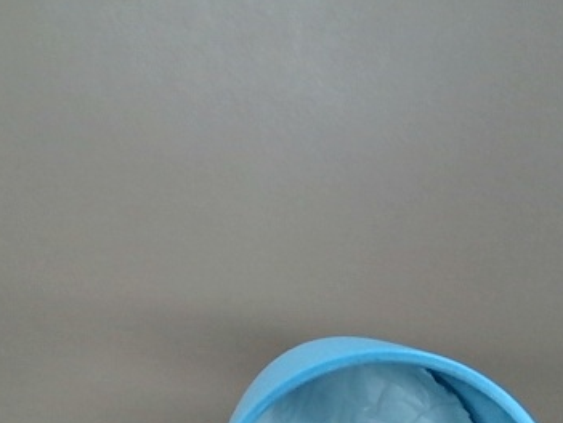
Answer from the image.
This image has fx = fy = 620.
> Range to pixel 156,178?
Close to 40.0 cm.
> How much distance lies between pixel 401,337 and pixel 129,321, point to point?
Around 17.9 cm.
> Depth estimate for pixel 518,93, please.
Somewhere near 39.4 cm.
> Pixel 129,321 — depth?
About 40.5 cm from the camera.
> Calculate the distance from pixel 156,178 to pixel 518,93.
About 23.3 cm.
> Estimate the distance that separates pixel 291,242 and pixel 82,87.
Estimated: 16.6 cm.
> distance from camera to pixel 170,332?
I'd say 40.6 cm.
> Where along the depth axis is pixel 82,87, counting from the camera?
Roughly 39.6 cm from the viewpoint.
